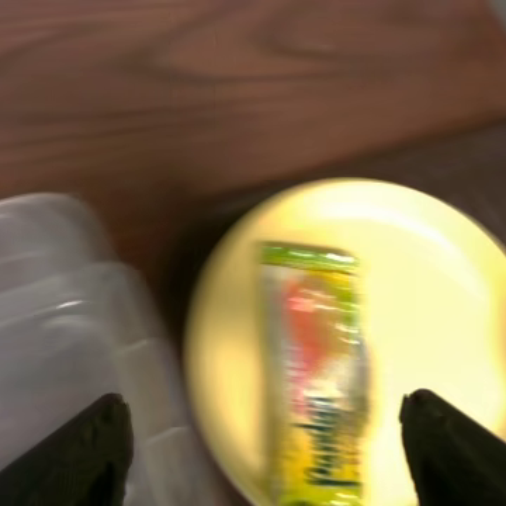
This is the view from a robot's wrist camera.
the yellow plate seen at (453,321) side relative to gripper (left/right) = right
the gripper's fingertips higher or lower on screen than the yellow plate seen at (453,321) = lower
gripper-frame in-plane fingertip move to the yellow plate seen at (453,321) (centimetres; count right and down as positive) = [11, 8]
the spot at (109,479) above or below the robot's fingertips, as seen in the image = below
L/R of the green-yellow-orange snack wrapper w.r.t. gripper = right
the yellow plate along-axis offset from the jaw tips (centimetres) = 14
